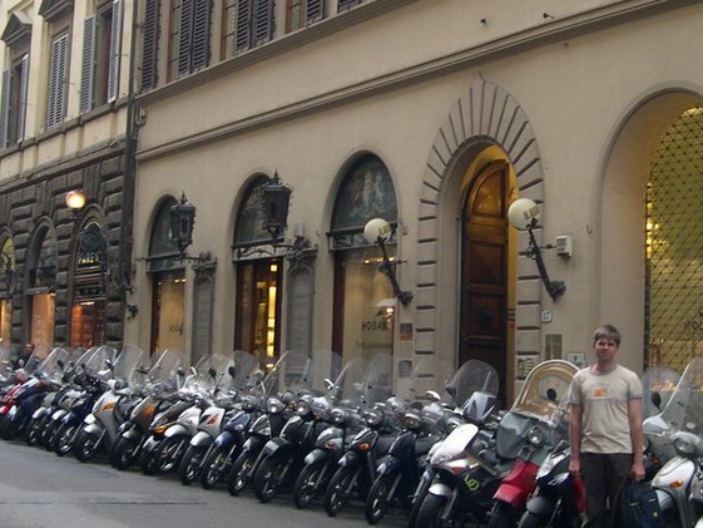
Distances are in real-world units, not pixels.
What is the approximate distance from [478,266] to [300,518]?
6133 mm

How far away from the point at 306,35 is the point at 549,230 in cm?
669

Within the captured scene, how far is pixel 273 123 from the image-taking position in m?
22.3

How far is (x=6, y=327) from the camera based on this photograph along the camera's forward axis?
34105 millimetres

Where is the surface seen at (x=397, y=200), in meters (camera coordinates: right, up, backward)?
(0.62, 0.85, -18.86)

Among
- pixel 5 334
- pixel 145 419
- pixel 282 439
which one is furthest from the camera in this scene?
pixel 5 334

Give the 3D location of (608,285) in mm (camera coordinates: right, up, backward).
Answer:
(2749, -228, -15197)

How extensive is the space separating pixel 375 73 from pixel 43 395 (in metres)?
6.90

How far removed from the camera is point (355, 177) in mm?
20268

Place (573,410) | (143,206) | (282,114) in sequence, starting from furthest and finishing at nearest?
(143,206)
(282,114)
(573,410)

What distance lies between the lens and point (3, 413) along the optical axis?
21803 mm

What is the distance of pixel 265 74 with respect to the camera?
22716 mm

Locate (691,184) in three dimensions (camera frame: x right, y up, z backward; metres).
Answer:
(3.53, 0.82, -14.72)

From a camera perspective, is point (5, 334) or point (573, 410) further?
point (5, 334)

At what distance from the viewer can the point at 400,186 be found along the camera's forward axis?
18.8 m

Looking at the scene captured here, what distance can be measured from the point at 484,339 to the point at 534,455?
7155mm

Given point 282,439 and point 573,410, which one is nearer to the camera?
point 573,410

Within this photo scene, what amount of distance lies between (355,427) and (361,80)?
745cm

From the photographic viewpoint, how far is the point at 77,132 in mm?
30327

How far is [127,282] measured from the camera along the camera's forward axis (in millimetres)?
26844

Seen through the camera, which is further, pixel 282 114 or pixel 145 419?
pixel 282 114

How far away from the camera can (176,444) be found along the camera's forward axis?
1625 centimetres

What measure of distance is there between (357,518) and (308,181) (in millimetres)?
8882
